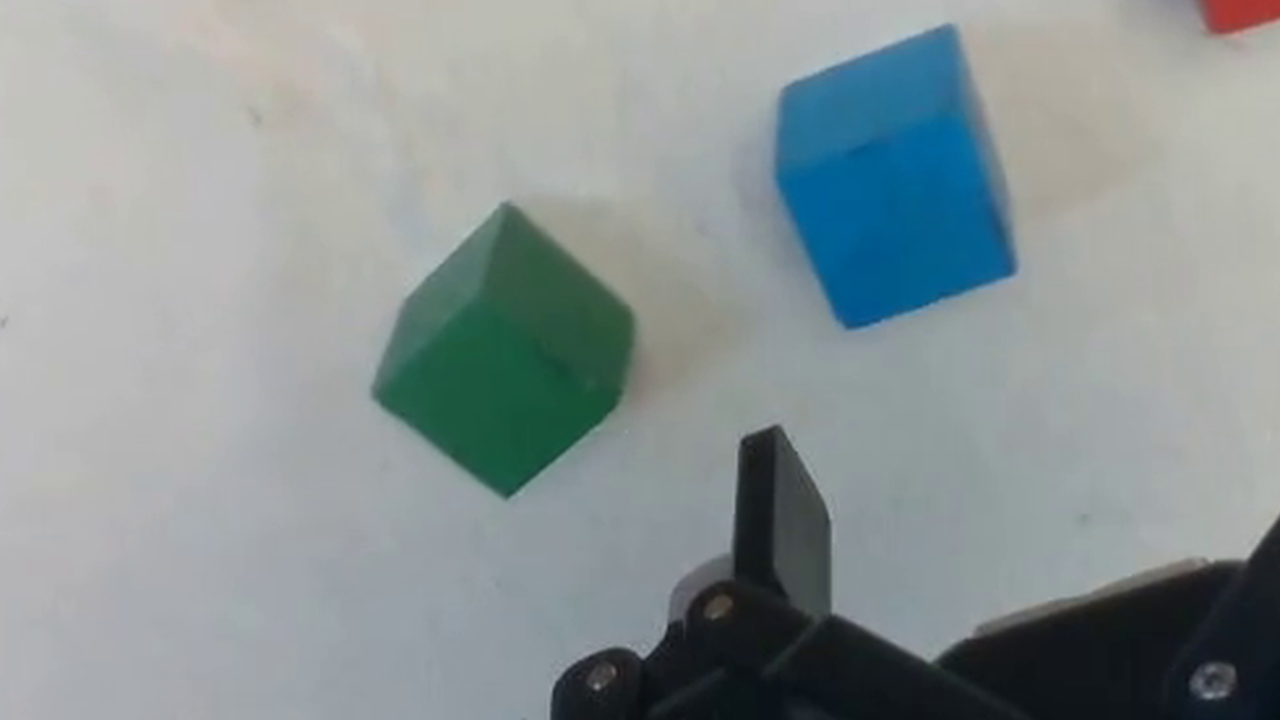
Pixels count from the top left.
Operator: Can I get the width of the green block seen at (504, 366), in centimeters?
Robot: About 6.6 centimeters, judging by the image.
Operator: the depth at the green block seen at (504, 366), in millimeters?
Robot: Maybe 425 millimeters.
